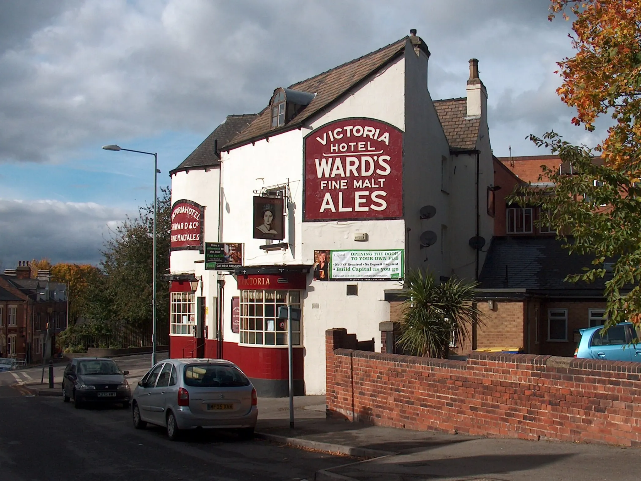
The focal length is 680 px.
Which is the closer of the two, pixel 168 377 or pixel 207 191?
pixel 168 377

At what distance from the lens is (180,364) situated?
13915 millimetres

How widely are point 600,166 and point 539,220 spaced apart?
259cm

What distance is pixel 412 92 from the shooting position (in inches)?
837

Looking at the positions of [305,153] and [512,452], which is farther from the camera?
[305,153]

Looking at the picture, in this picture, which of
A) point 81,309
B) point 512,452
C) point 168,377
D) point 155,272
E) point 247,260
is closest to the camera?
point 512,452

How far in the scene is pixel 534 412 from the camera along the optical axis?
1090cm

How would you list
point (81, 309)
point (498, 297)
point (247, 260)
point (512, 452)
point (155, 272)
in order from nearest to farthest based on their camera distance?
point (512, 452) < point (498, 297) < point (247, 260) < point (155, 272) < point (81, 309)

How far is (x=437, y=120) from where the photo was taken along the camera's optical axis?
23530mm

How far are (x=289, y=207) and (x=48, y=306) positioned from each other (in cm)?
6677

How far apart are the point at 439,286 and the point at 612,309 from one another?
4629 millimetres

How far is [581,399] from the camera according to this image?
10.2m

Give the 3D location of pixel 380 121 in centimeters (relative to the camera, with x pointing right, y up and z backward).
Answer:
(181, 362, -2055)

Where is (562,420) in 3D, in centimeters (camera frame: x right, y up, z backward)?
(374, -278, -1048)

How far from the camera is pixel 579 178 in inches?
457

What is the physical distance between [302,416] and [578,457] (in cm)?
819

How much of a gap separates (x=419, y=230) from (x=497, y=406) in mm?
10069

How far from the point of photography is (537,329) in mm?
21530

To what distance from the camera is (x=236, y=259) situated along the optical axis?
917 inches

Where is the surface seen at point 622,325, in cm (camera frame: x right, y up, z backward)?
(665, -186, -1490)

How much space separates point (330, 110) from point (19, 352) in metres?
61.8

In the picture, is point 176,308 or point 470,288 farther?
point 176,308

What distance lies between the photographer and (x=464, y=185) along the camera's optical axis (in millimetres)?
25124
